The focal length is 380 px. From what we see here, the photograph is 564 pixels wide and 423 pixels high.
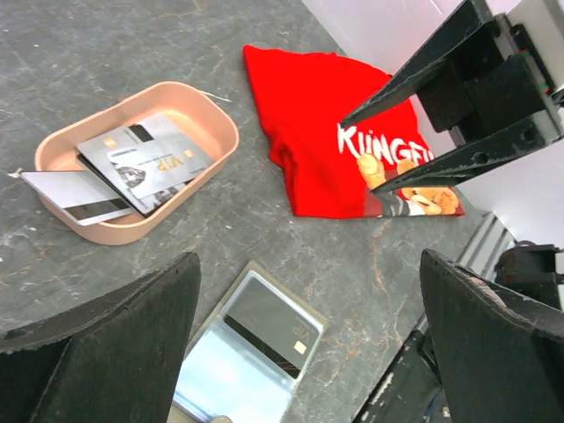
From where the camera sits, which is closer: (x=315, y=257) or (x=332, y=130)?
(x=315, y=257)

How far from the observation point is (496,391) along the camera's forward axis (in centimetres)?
8.3

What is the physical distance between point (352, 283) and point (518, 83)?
282 millimetres

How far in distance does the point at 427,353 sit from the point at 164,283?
41.1cm

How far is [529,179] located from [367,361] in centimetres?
48.4

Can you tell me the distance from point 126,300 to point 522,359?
9.1cm

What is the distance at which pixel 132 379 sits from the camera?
95mm

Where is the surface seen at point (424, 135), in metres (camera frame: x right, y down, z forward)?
(0.282, -0.151, 0.733)

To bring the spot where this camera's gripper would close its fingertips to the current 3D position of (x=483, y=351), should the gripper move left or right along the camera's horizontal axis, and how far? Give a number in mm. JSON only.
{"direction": "right", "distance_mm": 39}

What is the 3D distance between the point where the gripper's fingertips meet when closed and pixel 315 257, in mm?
292

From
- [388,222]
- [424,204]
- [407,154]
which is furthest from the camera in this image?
[407,154]

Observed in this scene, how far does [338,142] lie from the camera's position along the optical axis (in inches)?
22.06

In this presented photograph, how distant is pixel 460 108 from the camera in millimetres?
277

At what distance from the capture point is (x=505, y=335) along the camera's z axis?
0.078 metres

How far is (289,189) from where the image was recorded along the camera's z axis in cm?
46.2

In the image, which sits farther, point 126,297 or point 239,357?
point 239,357

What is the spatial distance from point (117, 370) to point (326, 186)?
413 millimetres

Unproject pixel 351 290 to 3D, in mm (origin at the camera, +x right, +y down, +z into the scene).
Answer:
(81, 92, 439)

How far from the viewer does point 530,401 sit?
0.229 feet

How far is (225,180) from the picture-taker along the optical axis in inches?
16.93

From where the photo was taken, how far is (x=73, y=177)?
1.037 feet

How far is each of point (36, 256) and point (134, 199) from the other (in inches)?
3.32

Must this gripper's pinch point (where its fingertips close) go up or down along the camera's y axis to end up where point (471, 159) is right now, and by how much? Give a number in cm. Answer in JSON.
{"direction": "up", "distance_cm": 5.5}

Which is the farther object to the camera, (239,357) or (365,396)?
(365,396)

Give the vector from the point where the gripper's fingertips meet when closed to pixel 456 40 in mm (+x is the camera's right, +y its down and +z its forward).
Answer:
(104, -132, 91)

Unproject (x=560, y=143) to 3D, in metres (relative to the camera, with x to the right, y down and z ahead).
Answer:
(0.464, -0.114, 0.594)

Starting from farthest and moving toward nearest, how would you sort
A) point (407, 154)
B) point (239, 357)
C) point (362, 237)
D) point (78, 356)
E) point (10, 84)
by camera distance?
1. point (407, 154)
2. point (362, 237)
3. point (10, 84)
4. point (239, 357)
5. point (78, 356)
